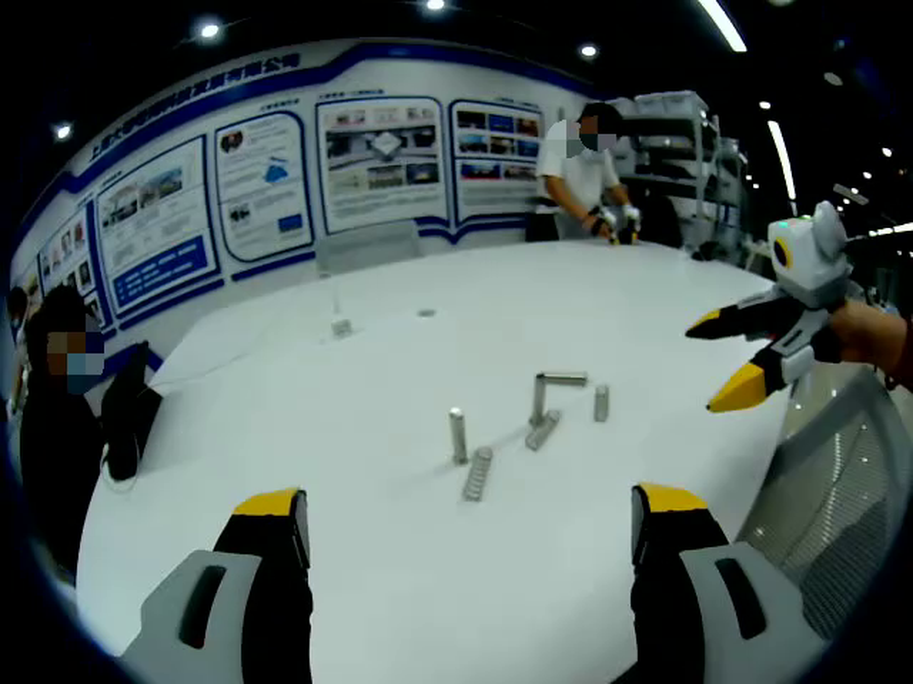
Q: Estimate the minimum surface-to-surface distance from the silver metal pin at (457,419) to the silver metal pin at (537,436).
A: 58 mm.
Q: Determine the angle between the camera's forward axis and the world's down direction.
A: 63°.
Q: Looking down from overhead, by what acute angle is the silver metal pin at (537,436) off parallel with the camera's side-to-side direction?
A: 50°.
